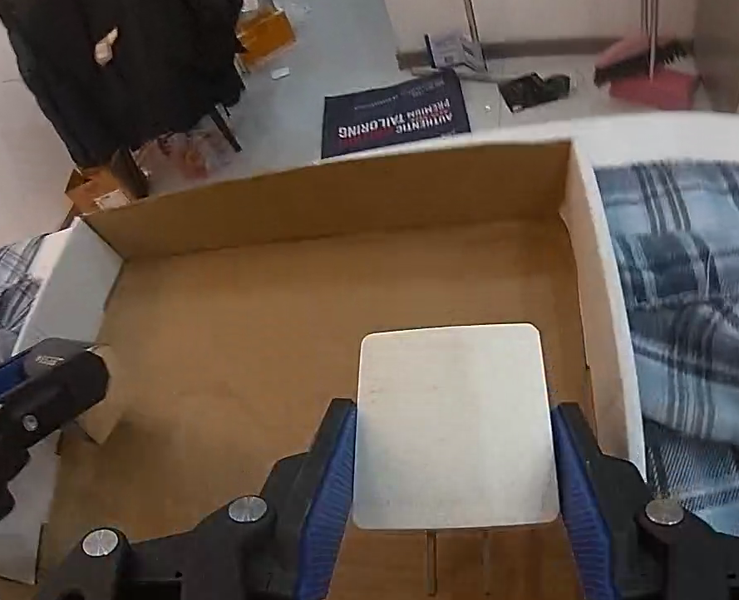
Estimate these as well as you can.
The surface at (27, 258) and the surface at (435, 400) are 35.6cm apart.
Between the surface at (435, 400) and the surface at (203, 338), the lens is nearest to the surface at (435, 400).
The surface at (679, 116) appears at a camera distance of 21.1cm.
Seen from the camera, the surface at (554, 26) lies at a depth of 128.3cm.
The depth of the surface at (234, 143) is 156.9cm.
